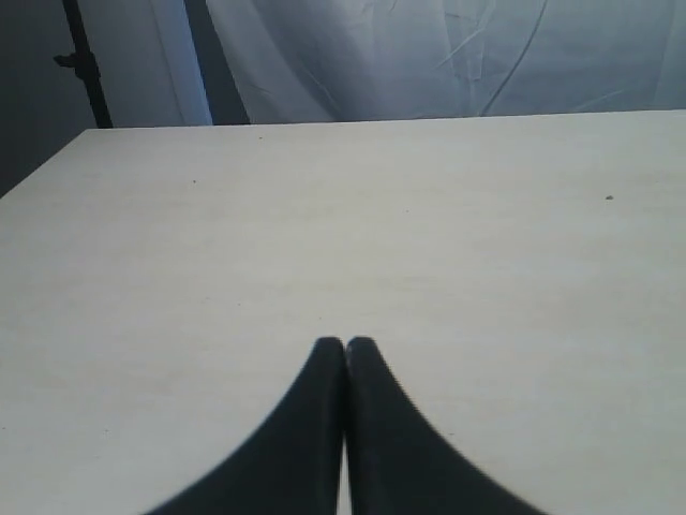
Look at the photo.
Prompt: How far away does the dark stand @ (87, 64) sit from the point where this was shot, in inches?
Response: about 27 in

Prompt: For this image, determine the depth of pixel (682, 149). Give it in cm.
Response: about 52 cm

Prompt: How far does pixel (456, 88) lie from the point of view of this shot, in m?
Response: about 0.74 m

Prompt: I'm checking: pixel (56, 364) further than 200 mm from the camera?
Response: yes

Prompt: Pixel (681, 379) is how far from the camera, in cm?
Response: about 30 cm

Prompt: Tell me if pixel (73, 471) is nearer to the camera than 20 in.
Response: yes

